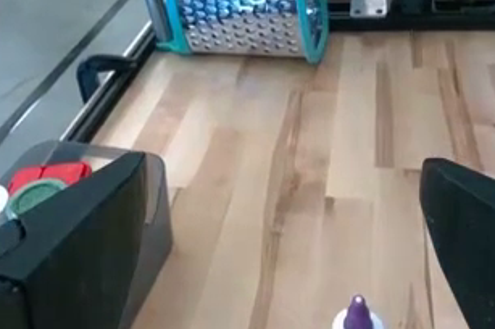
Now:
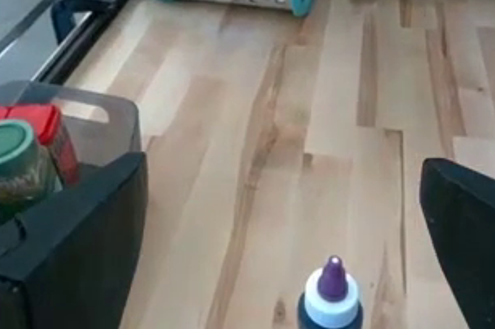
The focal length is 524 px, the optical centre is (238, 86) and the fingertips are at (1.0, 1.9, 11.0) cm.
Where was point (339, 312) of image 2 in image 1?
out of view
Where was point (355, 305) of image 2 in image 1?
out of view
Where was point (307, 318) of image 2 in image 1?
out of view
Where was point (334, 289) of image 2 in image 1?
[359, 328]
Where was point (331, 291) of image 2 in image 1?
out of view
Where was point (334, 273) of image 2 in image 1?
[358, 312]
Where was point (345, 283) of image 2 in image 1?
[370, 321]
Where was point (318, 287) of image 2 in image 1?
[344, 327]
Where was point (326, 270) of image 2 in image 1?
[350, 309]
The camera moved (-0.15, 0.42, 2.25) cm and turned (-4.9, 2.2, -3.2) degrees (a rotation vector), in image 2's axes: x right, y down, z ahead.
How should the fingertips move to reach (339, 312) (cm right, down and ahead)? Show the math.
Match in image 1: out of view, so can't triangulate
Estimated depth ≈ 25.6 cm
Right of the camera = (x − centre x) × depth / focal length = (339 − 238) × 25.6 / 524 = 4.9 cm
Down from the camera = (y − centre y) × depth / focal length = (312 − 86) × 25.6 / 524 = 11.0 cm
Offset = (right, down, depth) − fingertips = (4.9, 11.0, 25.6) − (1.0, 1.9, 11.0) = (3.9, 9.1, 14.6) cm
Between the fingers? no
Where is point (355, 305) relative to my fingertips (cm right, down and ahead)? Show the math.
Match in image 1: out of view, so can't triangulate
Estimated depth ≈ 26.2 cm
Right of the camera = (x − centre x) × depth / focal length = (355 − 238) × 26.2 / 524 = 5.9 cm
Down from the camera = (y − centre y) × depth / focal length = (305 − 86) × 26.2 / 524 = 11.0 cm
Offset = (right, down, depth) − fingertips = (5.9, 11.0, 26.2) − (1.0, 1.9, 11.0) = (4.9, 9.1, 15.2) cm
Between the fingers? no
